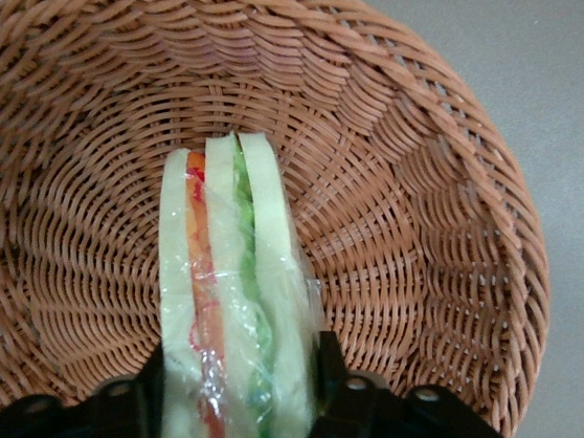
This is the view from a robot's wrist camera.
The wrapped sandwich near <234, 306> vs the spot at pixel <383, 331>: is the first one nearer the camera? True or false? true
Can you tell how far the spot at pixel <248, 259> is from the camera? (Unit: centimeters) 13.5
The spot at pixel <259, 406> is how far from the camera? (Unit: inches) 4.9
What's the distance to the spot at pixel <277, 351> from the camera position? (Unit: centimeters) 12.8
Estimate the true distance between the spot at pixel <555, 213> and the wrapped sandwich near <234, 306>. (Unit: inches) 6.8
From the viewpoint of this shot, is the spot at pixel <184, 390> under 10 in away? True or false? true
